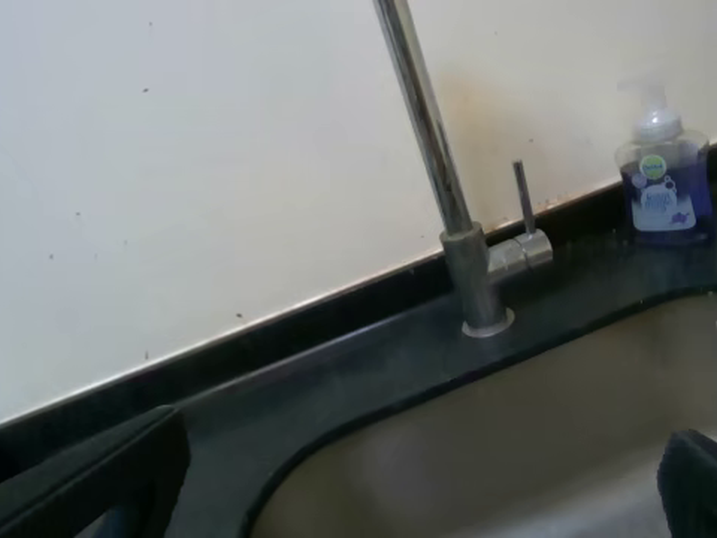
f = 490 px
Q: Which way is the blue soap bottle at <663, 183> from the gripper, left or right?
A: right
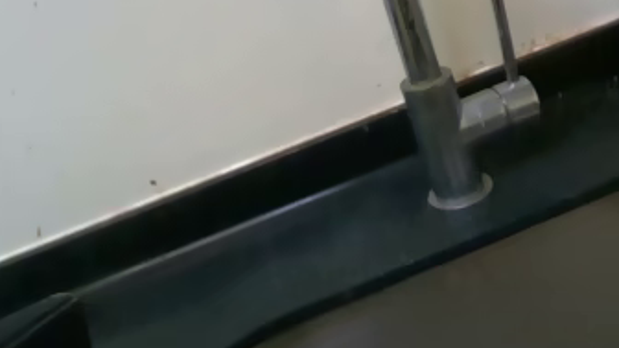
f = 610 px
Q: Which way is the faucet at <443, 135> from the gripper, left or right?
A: right
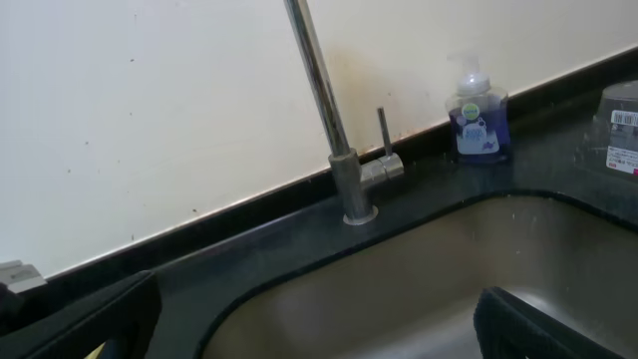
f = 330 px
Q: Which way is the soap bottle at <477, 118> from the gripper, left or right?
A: right
